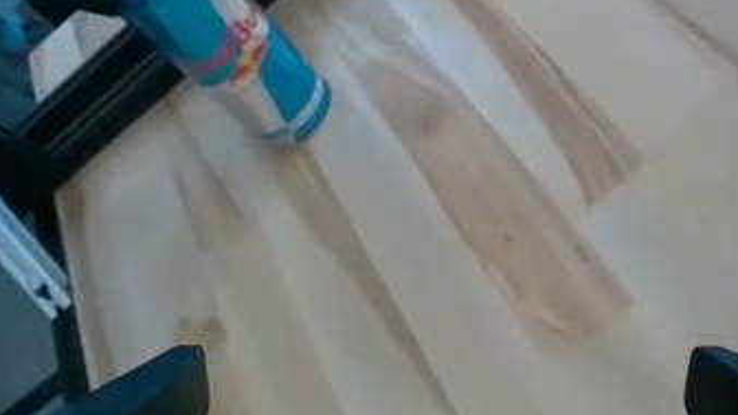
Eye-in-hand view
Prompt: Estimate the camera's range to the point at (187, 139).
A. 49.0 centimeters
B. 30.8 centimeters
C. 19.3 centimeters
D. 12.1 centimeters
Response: A.

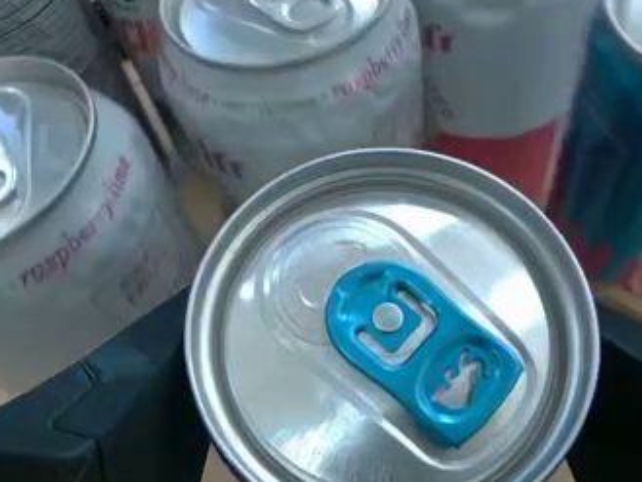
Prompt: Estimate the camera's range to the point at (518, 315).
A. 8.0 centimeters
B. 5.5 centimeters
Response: A.

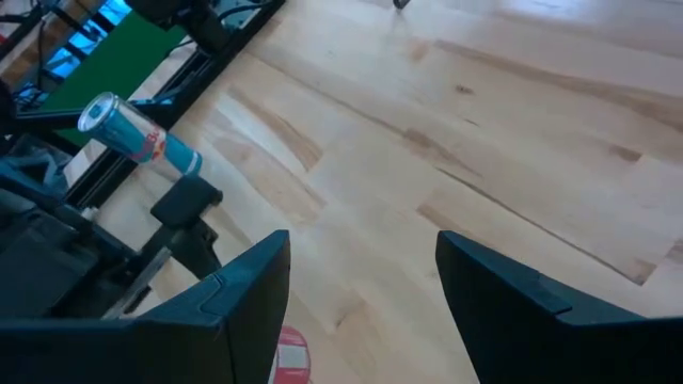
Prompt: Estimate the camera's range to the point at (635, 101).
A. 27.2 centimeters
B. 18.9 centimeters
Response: A.

